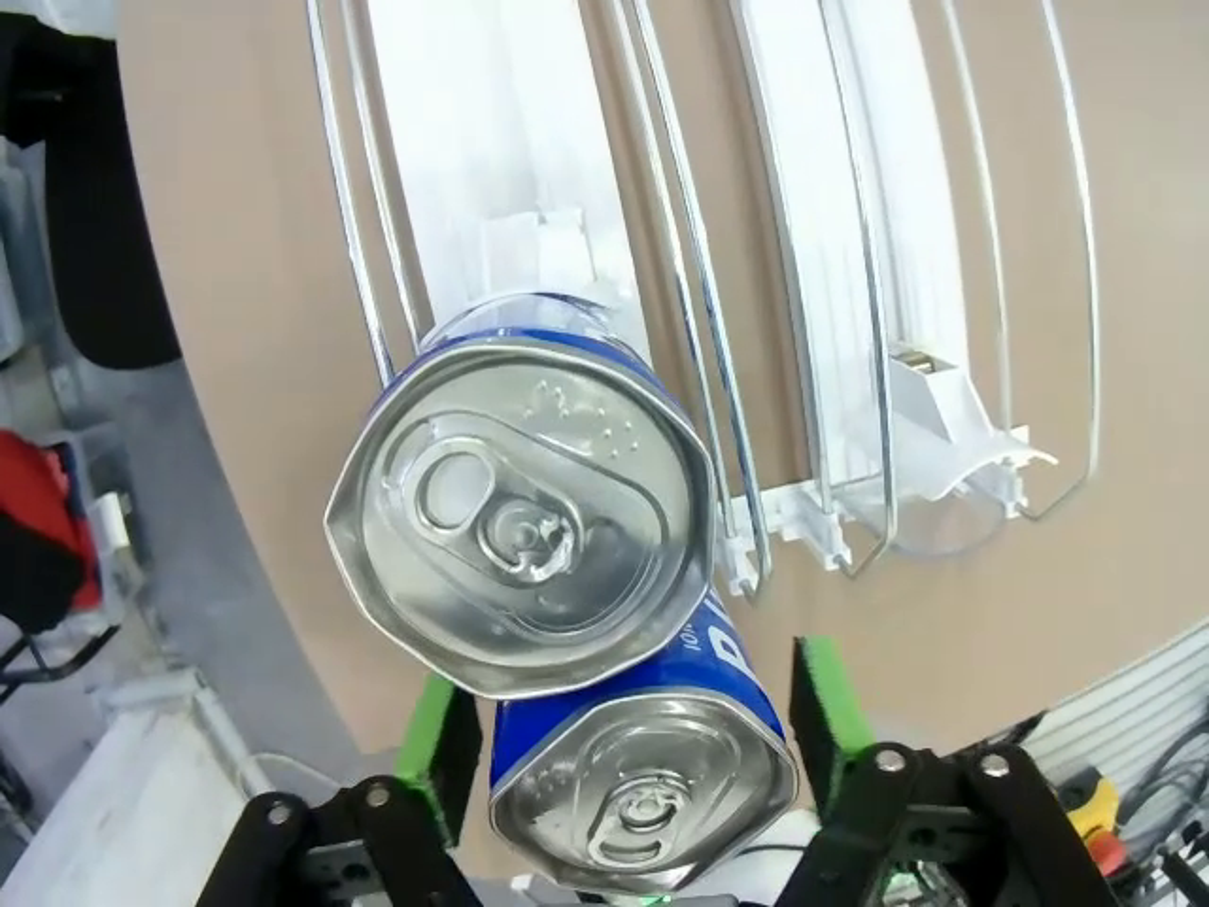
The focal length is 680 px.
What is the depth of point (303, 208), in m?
0.197
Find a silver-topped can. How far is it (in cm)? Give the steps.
Position in the image: (518, 524)
Edges: (373, 622), (670, 398)
Span in pixels = sqrt((670 - 373)**2 + (622 - 398)**2) = 372 px
True span ~ 5.1 cm
Distance = focal length * true span / span in pixels = 680 * 5.1 / 372 = 9.3 cm
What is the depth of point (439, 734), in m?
0.114
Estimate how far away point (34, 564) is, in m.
0.890
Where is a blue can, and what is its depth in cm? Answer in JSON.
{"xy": [631, 779], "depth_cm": 10.3}
